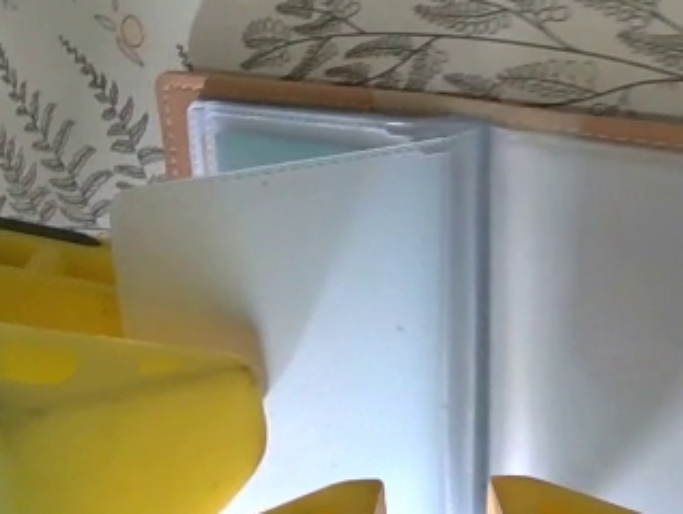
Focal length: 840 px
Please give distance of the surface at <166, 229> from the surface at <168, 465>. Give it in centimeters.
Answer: 3.4cm
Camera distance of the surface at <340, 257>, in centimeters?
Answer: 13.2cm
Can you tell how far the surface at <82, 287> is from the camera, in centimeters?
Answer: 13.0cm
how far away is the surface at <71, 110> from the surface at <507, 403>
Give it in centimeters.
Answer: 13.8cm
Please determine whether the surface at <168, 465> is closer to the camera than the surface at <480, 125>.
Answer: yep
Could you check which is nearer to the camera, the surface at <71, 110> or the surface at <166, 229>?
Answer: the surface at <166, 229>
